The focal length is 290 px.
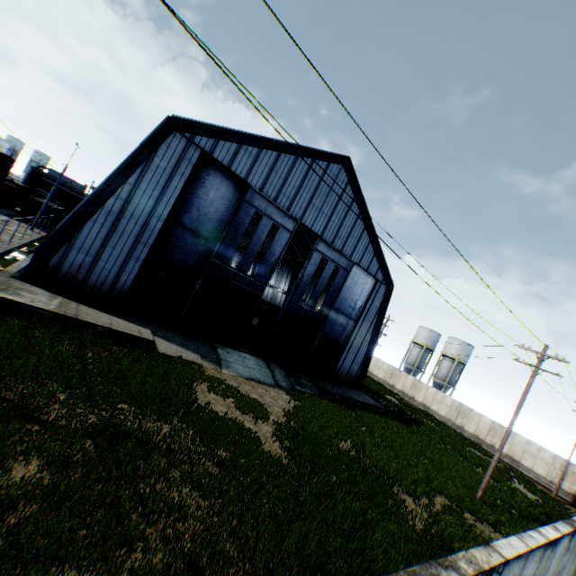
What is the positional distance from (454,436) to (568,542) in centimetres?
3272

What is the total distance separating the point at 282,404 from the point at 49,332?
11686 millimetres

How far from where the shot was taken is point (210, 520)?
22.1ft

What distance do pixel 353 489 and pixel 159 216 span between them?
53.3ft

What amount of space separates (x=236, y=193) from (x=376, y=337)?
19.4 m

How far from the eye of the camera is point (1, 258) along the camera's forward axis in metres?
17.2

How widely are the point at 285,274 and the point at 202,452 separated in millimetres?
36343

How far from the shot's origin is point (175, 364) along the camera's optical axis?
1438 centimetres

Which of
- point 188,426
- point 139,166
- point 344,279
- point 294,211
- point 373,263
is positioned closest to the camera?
point 188,426

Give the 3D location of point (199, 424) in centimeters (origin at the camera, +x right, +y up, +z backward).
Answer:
(-316, -485, -1025)

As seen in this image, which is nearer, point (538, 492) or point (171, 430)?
point (171, 430)

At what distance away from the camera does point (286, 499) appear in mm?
8633

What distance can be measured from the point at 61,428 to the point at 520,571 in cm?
949

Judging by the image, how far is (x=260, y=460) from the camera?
9836 mm

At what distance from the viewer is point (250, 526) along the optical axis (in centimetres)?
705

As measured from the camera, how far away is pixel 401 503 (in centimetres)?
1182

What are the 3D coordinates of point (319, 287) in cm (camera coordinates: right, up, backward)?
(265, 4, -2384)

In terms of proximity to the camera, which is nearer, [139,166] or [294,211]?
[139,166]

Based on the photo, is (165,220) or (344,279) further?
(344,279)

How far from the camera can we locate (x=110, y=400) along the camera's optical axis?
900 cm

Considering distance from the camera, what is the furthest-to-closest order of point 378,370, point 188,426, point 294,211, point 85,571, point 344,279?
point 378,370
point 344,279
point 294,211
point 188,426
point 85,571

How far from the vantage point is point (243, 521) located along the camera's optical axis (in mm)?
6797

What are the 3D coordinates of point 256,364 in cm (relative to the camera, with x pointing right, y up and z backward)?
(-225, -542, -2028)
